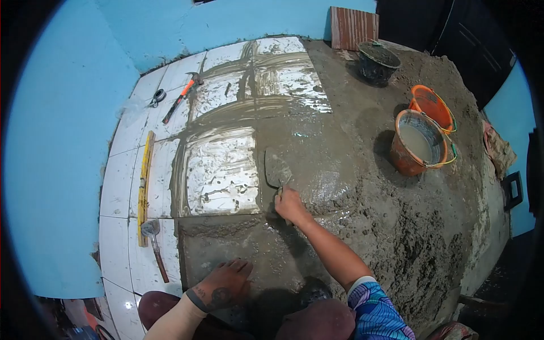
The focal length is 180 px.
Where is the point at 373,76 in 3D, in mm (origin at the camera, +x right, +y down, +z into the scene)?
(570, -543, 773)

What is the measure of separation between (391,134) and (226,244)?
2.946 feet

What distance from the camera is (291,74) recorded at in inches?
33.11

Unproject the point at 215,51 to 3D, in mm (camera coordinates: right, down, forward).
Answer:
(-435, -905, 1035)

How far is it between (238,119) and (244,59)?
0.506m

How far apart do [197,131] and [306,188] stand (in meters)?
0.559

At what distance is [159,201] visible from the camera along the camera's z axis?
661 millimetres

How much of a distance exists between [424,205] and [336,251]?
60.3 cm

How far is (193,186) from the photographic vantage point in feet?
2.195

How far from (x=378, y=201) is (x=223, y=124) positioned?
29.72 inches

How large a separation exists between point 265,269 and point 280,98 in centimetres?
74.3

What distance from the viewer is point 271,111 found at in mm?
763

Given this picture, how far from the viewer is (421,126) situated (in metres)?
0.561

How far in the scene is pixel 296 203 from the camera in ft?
1.582

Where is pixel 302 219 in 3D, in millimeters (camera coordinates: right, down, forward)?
(76, 126, 444)

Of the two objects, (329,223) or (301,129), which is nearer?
(329,223)

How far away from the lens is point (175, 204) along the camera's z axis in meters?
0.650

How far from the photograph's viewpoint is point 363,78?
2.863 feet

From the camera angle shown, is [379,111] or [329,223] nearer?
[329,223]

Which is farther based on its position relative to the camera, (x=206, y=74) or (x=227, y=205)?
(x=206, y=74)

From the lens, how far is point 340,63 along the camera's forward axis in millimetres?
937
